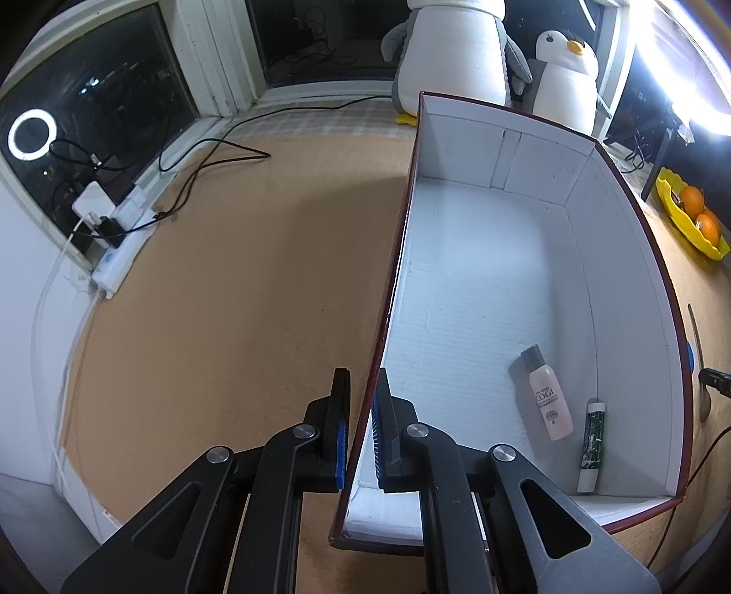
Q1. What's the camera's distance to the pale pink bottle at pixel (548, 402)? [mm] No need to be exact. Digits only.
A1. 153

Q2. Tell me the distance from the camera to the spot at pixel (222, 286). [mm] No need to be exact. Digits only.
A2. 236

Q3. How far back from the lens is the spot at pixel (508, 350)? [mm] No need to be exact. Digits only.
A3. 189

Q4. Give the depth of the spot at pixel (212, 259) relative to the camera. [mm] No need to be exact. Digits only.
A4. 253

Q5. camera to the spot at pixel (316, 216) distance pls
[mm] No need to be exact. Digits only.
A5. 266

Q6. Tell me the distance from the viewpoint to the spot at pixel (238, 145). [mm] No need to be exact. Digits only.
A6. 359

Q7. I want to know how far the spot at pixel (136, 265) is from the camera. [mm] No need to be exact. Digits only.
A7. 265

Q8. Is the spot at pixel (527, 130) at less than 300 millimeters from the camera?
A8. yes

